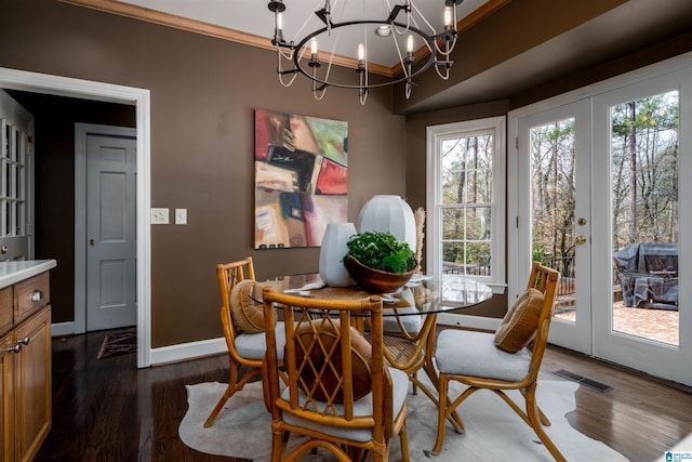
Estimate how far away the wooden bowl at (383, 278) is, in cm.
173.3
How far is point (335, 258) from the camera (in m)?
1.902
